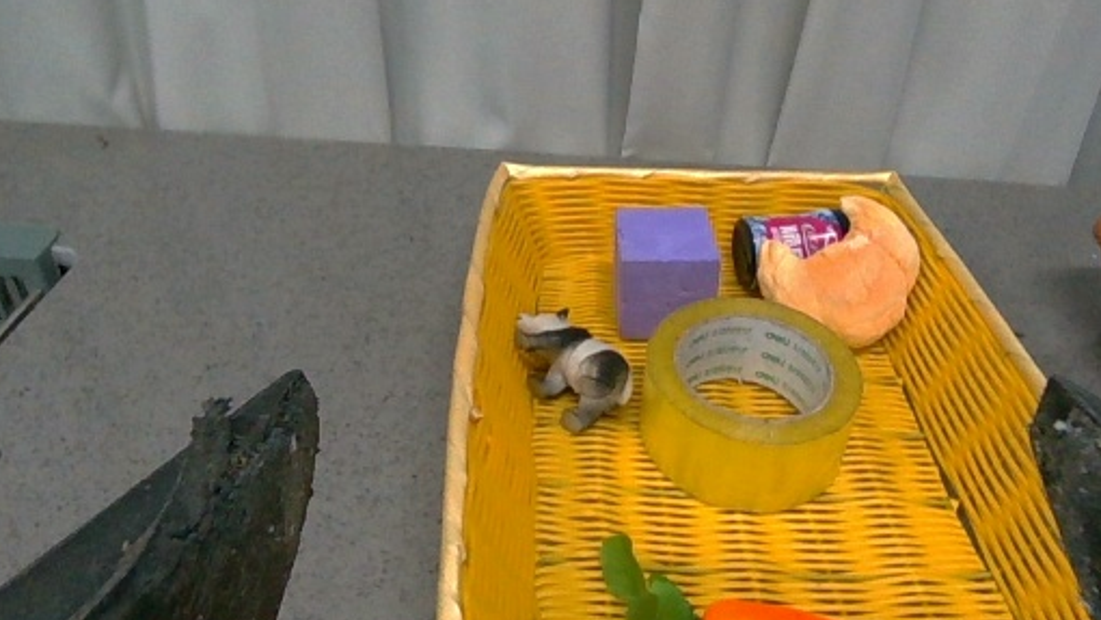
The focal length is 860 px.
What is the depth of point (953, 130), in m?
0.725
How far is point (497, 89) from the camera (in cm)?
71.6
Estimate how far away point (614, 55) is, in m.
0.699
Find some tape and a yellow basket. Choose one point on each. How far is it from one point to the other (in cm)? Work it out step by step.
Tape: at (763, 465), depth ≈ 40.4 cm
Yellow basket: at (929, 541), depth ≈ 41.3 cm
Difference in the image plane ≈ 9.1 cm
Depth difference = 41.3 - 40.4 = 0.9 cm
Total distance = sqrt(difference in the image plane^2 + depth difference^2) = sqrt(9.1^2 + 0.9^2) = 9.1 cm
